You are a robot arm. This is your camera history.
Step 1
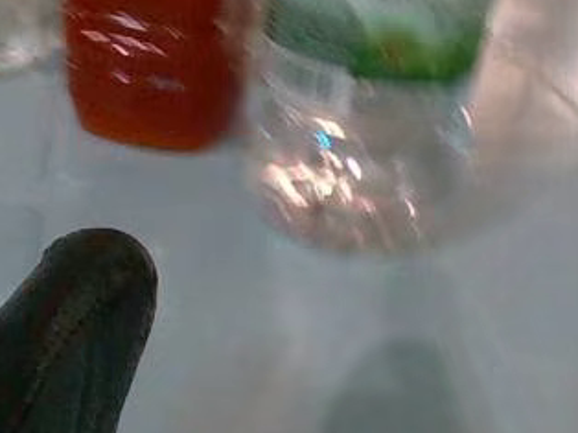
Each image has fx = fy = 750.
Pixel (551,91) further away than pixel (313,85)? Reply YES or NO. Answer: YES
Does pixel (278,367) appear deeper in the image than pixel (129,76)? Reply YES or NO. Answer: NO
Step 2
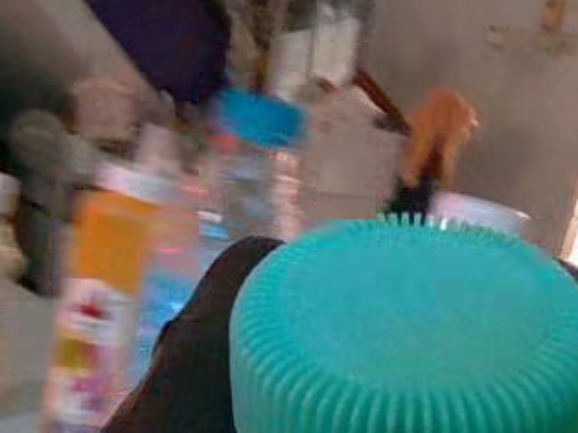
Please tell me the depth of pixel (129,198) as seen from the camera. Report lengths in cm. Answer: 34.1
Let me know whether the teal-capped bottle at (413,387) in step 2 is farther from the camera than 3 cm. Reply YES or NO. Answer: YES
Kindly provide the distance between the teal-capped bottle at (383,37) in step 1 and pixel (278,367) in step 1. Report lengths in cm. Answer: 8.0
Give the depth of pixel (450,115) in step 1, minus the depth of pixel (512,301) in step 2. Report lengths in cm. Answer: 13.4
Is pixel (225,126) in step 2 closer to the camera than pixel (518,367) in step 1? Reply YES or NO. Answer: NO
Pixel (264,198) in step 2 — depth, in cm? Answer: 27.7
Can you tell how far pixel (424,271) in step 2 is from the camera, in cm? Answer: 6.7
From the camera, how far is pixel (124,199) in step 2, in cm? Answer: 34.2
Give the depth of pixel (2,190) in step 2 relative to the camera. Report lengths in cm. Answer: 42.2
